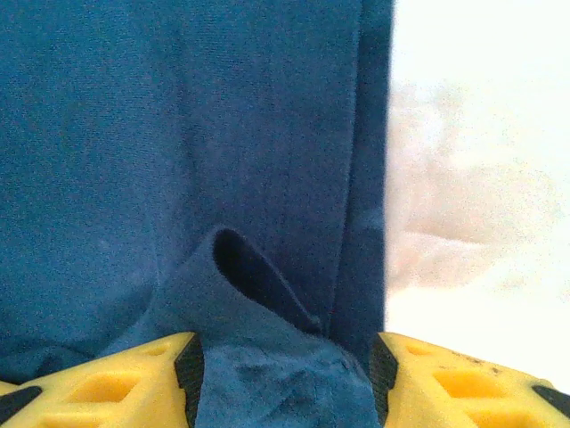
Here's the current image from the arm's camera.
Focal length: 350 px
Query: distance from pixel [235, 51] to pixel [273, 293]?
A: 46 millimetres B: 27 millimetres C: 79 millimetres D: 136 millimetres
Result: C
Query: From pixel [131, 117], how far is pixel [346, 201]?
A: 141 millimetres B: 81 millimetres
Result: B
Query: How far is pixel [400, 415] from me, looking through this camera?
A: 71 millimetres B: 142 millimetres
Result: A
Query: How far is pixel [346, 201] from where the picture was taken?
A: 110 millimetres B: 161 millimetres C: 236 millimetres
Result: A
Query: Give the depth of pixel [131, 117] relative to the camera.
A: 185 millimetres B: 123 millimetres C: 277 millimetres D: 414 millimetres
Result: B
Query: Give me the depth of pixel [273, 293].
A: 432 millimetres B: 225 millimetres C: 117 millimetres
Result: C
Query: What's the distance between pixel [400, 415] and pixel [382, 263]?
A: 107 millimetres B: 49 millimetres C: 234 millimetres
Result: B
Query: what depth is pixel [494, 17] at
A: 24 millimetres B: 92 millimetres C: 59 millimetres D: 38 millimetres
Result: B
